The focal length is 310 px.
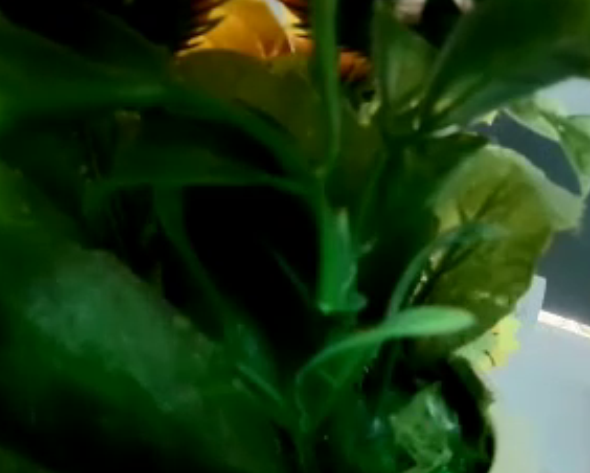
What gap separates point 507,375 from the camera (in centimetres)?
20.8

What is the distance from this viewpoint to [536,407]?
0.554ft

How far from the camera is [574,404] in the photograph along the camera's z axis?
0.555ft

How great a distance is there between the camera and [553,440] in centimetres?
13.4

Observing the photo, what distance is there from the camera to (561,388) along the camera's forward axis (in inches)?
7.47

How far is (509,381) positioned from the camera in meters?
0.20

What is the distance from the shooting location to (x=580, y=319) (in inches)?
11.51
